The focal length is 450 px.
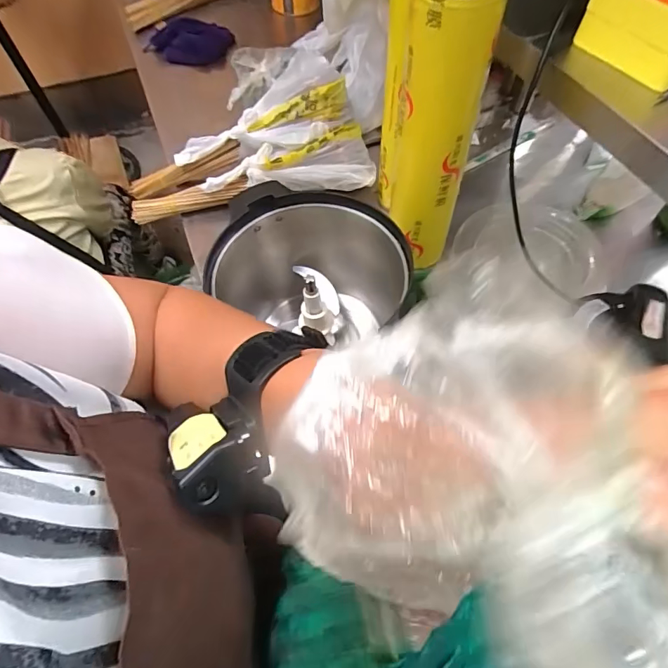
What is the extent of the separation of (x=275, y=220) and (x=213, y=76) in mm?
699

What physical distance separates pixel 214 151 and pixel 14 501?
0.70 meters

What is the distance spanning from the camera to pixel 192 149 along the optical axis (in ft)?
2.47

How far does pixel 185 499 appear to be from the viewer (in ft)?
0.66

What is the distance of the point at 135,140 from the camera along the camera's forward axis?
83.91 inches

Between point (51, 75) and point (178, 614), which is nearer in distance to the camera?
point (178, 614)

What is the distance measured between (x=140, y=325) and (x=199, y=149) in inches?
22.31

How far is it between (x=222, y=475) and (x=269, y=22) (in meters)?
1.24

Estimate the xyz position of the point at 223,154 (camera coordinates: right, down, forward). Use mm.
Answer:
(-187, -305, 757)

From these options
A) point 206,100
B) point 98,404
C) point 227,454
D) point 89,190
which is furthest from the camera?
point 206,100

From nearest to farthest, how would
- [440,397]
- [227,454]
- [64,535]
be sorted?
1. [440,397]
2. [64,535]
3. [227,454]

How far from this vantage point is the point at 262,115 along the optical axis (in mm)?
738

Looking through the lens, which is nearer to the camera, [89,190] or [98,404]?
[98,404]

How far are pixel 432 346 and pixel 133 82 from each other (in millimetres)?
2296

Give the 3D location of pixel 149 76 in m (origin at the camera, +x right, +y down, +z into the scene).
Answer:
(-0.452, -0.630, 1.090)

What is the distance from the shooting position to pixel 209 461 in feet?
0.66

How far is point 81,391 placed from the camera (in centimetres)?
22.7

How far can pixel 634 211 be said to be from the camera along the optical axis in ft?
2.34

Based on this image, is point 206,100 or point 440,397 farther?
point 206,100

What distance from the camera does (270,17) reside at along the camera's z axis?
109.5 centimetres

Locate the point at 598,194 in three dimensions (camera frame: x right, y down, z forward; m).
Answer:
(0.427, -0.226, 0.711)

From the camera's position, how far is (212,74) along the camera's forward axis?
3.407ft

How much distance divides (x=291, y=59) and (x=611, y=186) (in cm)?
56.2
